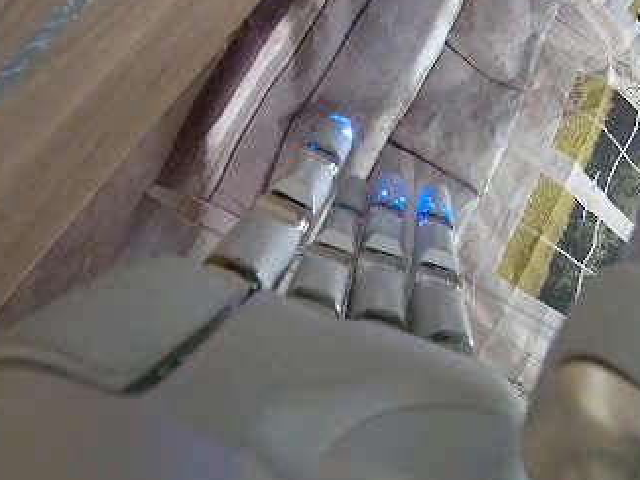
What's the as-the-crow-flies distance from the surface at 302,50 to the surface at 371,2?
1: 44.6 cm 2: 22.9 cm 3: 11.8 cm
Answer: 3
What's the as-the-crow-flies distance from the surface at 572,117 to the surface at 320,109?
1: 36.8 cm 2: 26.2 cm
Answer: 1
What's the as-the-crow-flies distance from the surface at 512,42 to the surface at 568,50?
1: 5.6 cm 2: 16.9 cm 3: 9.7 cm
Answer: 3
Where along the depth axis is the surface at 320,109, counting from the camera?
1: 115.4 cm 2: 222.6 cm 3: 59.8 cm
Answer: 3
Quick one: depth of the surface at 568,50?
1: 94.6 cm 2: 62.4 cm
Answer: 2
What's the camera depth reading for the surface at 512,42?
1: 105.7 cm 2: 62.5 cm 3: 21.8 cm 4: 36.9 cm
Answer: 2
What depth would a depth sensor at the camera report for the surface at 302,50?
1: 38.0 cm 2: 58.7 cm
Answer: 2
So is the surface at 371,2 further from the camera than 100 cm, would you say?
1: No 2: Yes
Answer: 1
